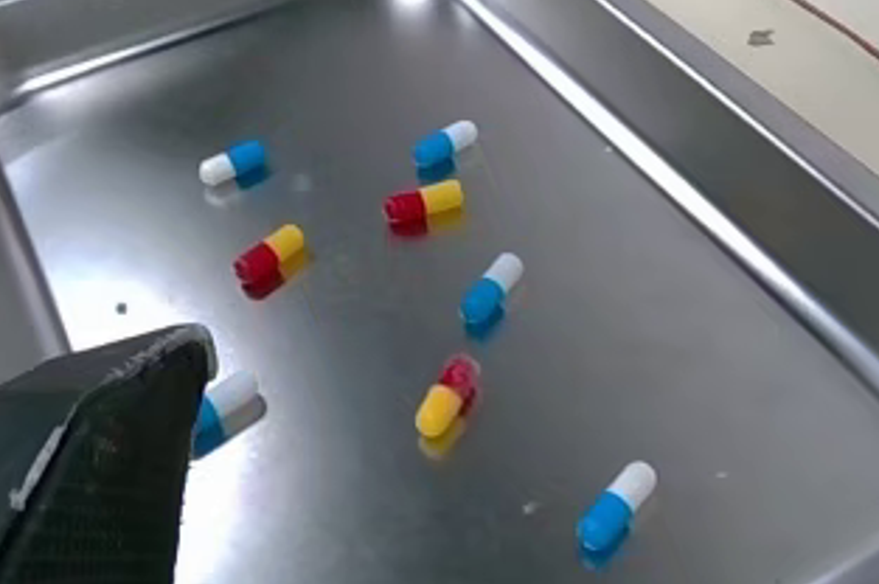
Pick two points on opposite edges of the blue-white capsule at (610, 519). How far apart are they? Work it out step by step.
Physical size ≈ 2.4 cm
Edges: (582, 554), (654, 467)
Size in pixels = sqrt((654 - 582)^2 + (554 - 467)^2) = 113 px
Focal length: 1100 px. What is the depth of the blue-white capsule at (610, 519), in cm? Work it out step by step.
Depth = focal length * physical size / size in pixels = 1100 * 2.4 / 113 = 23.4 cm
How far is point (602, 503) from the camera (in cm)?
22.1
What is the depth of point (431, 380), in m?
0.253
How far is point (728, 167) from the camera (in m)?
0.287
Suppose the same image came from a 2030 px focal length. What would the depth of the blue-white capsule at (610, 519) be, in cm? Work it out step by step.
Depth = focal length * physical size / size in pixels = 2030 * 2.4 / 113 = 43.1 cm
